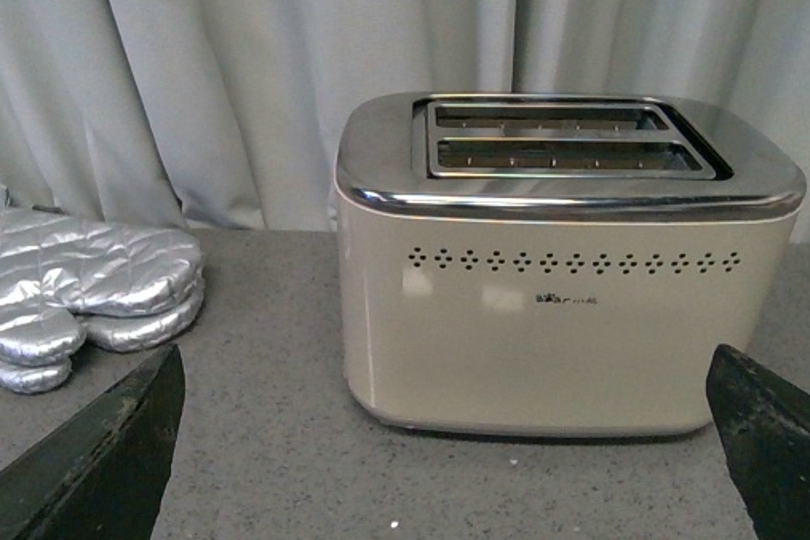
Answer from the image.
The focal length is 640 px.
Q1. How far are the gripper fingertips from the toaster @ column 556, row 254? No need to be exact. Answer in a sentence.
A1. The distance separating the toaster @ column 556, row 254 from the fingertips is 0.23 m.

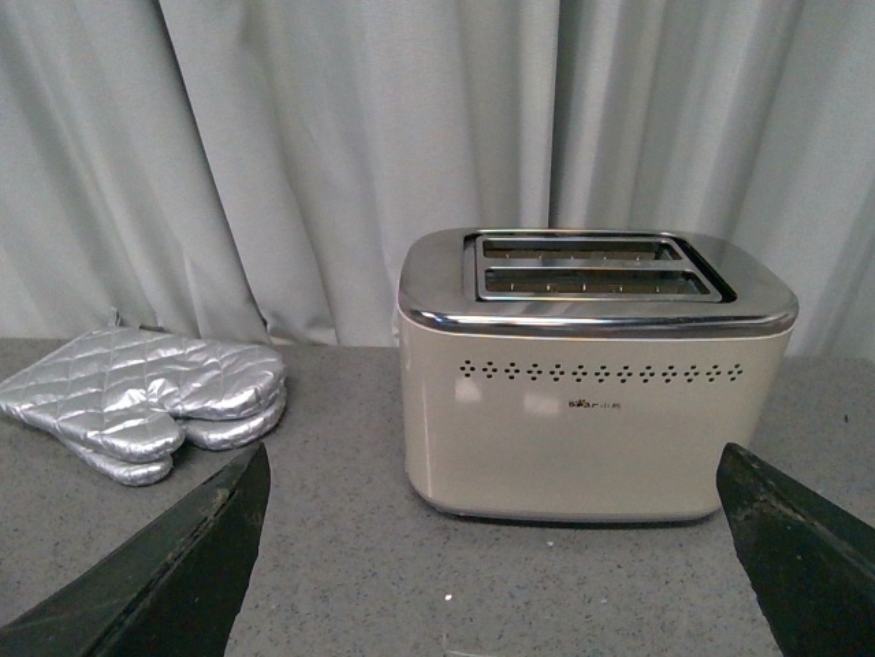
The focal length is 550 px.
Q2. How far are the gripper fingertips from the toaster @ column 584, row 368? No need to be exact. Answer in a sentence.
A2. The distance separating the toaster @ column 584, row 368 from the fingertips is 0.23 m.

